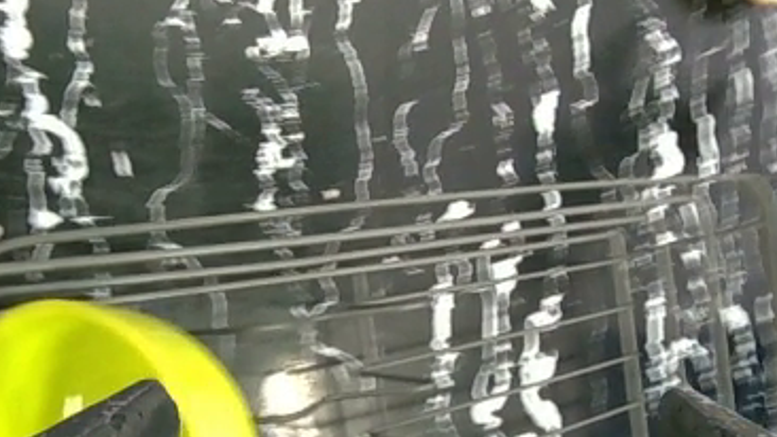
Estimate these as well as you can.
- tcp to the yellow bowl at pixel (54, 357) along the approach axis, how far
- 2.9 inches
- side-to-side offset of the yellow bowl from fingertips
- left 4.8 inches
